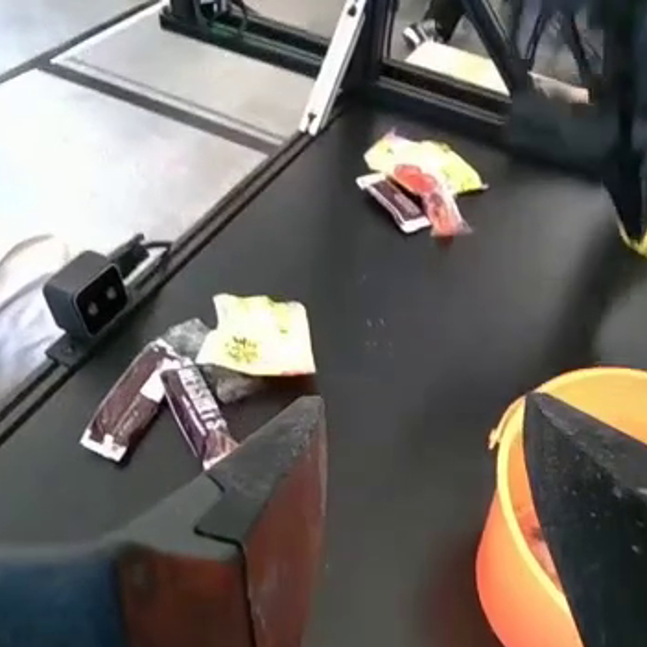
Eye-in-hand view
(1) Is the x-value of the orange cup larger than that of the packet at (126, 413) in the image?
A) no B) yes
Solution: B
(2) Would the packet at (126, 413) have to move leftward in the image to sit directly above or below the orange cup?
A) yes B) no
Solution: B
